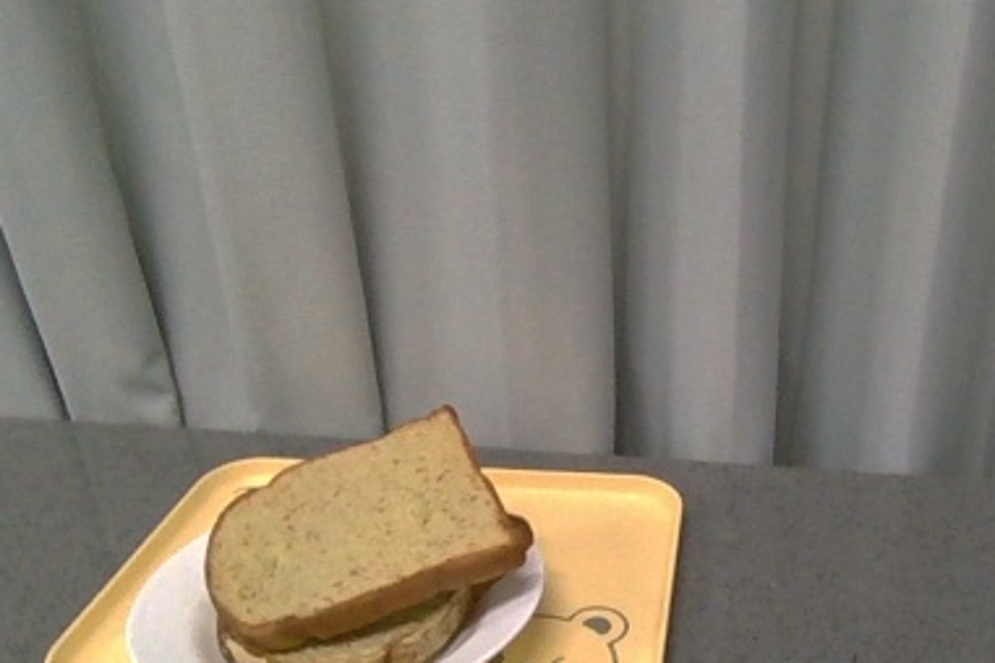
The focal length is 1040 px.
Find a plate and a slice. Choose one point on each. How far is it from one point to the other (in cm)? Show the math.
Plate: pixel (168, 632), depth: about 51.3 cm
Slice: pixel (382, 525), depth: about 49.3 cm
Gap in the image plane: about 12.5 cm
Depth gap = 51.3 - 49.3 = 2.0 cm
Straight-line distance = sqrt(gap in the image plane^2 + depth gap^2) = sqrt(12.5^2 + 2.0^2) = 12.7 cm
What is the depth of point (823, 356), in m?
0.711
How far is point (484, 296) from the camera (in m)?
0.667
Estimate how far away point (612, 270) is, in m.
0.677
